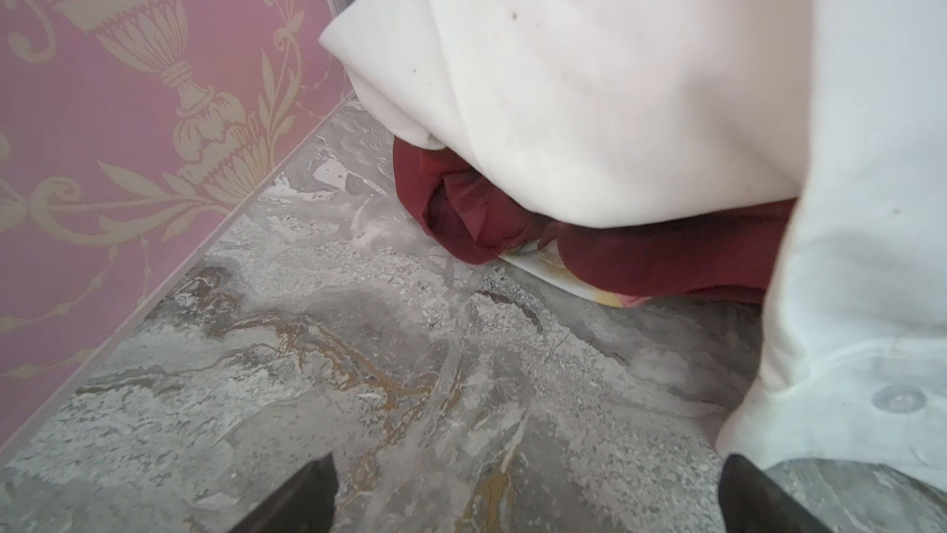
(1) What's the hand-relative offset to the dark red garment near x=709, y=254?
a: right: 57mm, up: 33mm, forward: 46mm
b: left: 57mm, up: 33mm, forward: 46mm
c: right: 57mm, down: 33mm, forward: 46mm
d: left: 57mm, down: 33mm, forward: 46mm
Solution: a
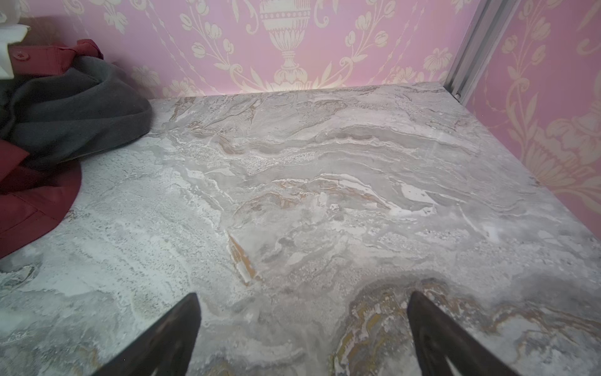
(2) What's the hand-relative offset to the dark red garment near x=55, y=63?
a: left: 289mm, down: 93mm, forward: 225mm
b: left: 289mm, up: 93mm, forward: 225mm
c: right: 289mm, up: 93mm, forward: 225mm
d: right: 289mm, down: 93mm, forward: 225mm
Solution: b
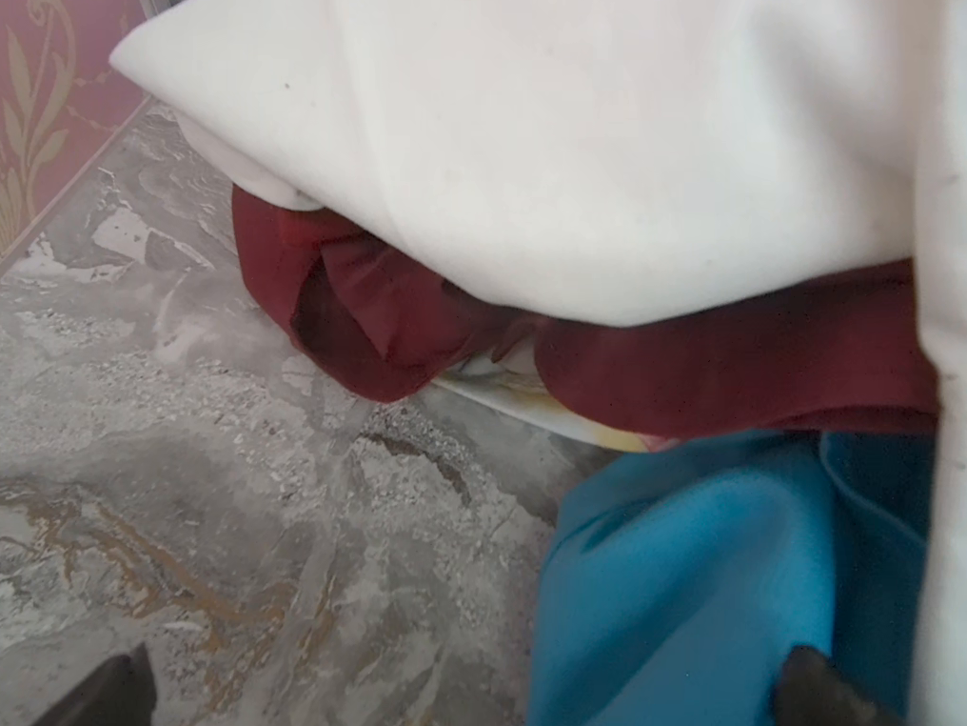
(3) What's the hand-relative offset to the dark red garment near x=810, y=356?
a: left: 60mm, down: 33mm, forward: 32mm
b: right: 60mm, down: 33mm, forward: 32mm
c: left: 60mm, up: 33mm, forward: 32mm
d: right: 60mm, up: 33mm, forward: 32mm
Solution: d
